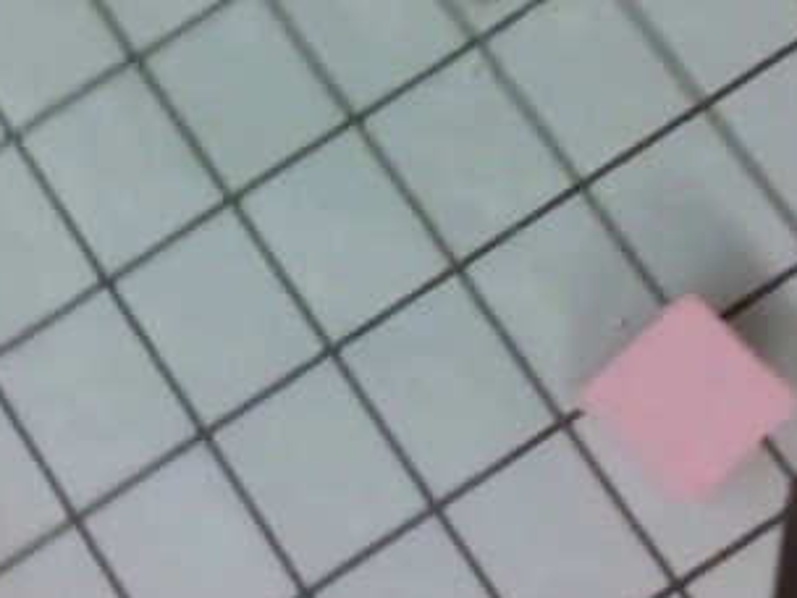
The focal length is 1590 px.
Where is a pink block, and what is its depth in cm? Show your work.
Location: (688, 399)
Edges: (632, 344), (743, 455)
Span in pixels = √((743 - 632)² + (455 - 344)²) = 157 px
Real span ≈ 3.7 cm
Distance = focal length · real span / span in pixels = 1590 · 3.7 / 157 = 37.5 cm
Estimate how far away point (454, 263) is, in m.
0.426
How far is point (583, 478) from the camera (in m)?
0.416
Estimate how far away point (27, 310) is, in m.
0.428
